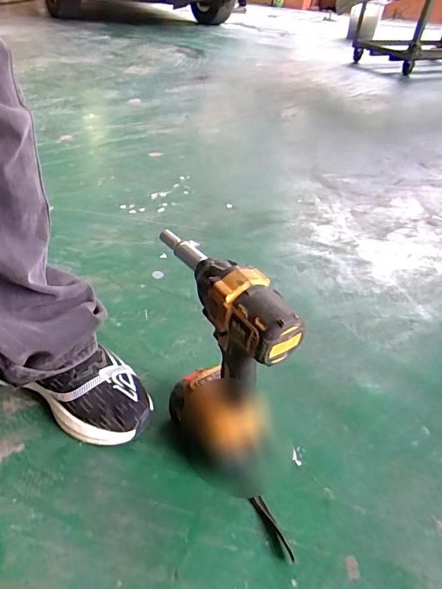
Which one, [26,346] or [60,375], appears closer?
[26,346]

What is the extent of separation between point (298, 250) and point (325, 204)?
0.266 metres

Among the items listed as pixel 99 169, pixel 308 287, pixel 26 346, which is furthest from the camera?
pixel 99 169

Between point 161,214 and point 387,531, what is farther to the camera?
point 161,214

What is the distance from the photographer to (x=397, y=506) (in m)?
0.559

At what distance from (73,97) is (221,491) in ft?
5.968

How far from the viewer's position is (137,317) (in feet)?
2.457

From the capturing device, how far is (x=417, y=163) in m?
1.468

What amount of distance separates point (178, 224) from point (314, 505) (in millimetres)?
667

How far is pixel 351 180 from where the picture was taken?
1373mm

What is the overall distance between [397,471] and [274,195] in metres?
0.874

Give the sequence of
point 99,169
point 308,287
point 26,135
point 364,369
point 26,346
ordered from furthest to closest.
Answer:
point 99,169
point 308,287
point 364,369
point 26,346
point 26,135

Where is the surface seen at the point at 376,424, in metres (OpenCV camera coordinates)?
(0.203, 0.168, 0.633)

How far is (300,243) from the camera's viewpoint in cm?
102.5

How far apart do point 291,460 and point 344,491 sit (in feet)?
0.224

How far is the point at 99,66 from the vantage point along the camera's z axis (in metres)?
2.343

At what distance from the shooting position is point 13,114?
0.382 metres

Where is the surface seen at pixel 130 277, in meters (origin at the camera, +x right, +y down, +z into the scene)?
(-0.179, -0.037, 0.834)

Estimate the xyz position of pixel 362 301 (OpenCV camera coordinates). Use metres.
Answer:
(0.268, 0.007, 0.880)

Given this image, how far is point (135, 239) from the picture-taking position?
96.0cm

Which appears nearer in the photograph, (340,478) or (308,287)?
(340,478)

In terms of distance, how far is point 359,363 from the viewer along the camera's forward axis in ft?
2.424

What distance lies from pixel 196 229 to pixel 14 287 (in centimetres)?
56.6
